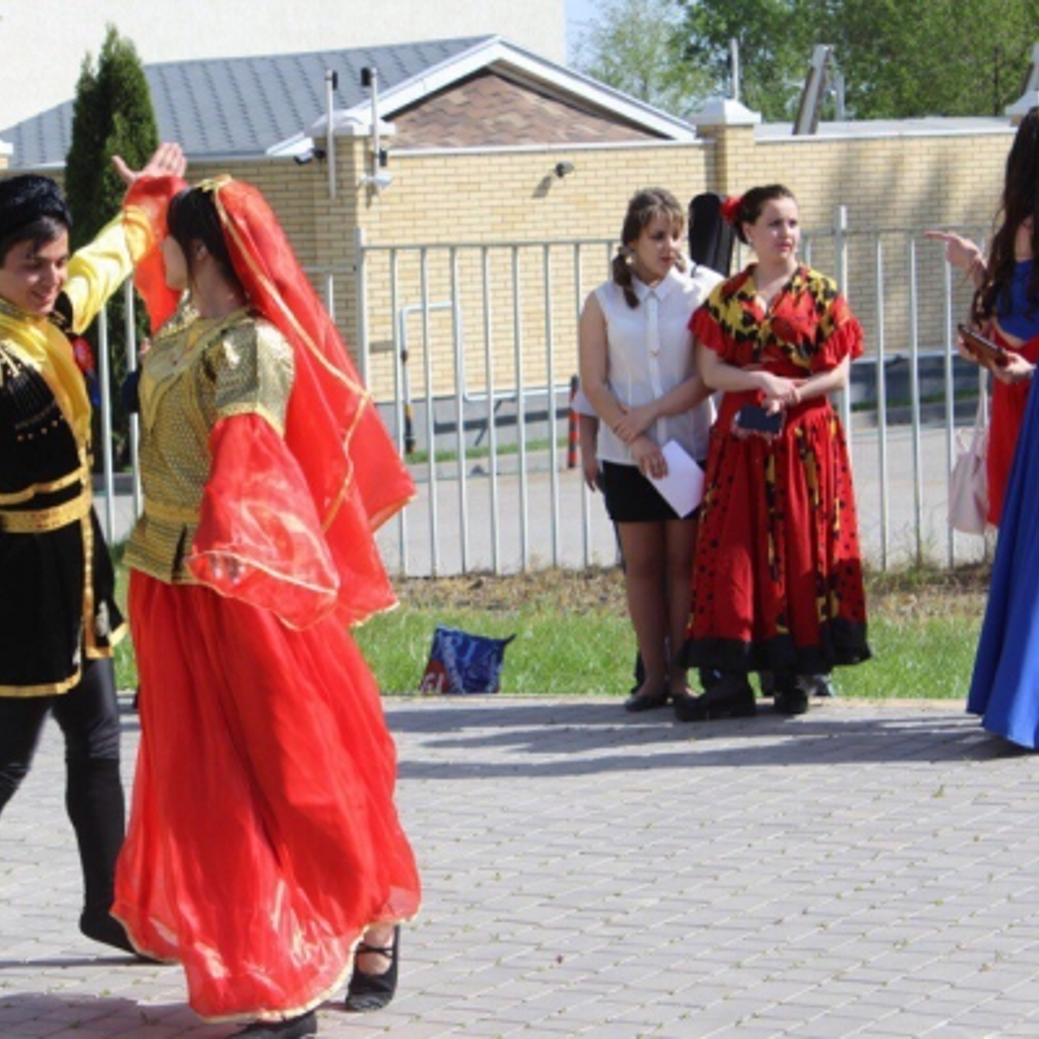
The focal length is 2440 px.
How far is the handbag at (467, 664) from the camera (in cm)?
961.7
